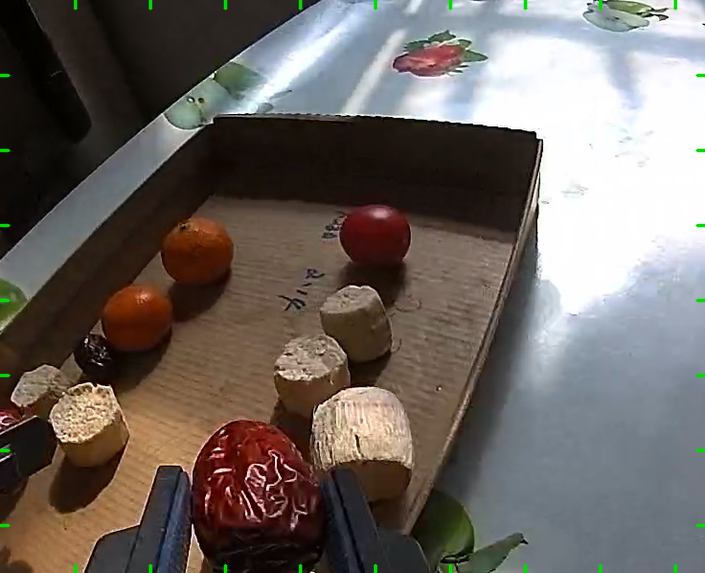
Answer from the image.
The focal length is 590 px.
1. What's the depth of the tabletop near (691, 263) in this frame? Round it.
24 centimetres
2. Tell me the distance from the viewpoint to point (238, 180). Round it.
36 centimetres
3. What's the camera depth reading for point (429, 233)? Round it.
28 centimetres
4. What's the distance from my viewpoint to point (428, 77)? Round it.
41 centimetres
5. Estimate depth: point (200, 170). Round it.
35 centimetres
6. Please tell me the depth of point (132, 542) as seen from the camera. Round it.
9 centimetres
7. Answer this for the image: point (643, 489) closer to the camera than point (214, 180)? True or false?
true
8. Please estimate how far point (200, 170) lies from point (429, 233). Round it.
15 centimetres
